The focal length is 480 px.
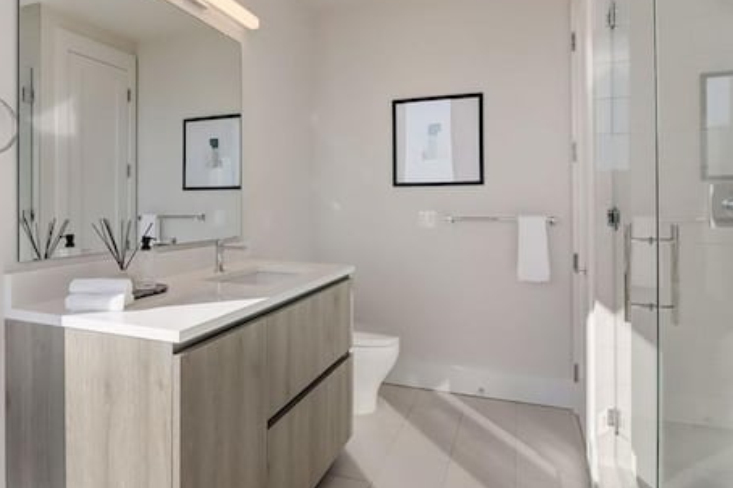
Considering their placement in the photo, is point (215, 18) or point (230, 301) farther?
point (215, 18)

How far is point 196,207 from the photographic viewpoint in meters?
2.07

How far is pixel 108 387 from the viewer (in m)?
1.15

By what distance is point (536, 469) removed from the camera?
2.25 metres

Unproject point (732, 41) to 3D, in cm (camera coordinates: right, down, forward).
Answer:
(101, -57, 140)

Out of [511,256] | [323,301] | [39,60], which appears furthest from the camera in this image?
[511,256]

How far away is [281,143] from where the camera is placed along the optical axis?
2.86 metres

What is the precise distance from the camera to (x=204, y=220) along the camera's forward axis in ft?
6.99

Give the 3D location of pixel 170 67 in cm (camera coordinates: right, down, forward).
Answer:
(-82, -74, 188)

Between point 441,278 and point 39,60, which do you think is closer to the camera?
point 39,60

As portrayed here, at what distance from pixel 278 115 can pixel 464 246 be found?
1.41 meters

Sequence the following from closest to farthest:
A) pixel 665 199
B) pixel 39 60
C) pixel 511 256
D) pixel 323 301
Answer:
pixel 39 60 → pixel 665 199 → pixel 323 301 → pixel 511 256

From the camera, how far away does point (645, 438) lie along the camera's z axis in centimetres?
173

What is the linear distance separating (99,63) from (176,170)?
517mm

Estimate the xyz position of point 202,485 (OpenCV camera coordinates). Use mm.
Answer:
(-415, 603, 1195)

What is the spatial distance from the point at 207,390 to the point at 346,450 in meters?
1.34

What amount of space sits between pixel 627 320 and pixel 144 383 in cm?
171

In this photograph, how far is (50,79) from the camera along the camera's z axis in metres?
1.38

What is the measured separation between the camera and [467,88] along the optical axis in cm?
300

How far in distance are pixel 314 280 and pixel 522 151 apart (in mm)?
1725

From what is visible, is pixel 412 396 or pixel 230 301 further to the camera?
pixel 412 396

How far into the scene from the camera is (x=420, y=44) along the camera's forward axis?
307 centimetres

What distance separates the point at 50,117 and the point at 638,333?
2119 millimetres
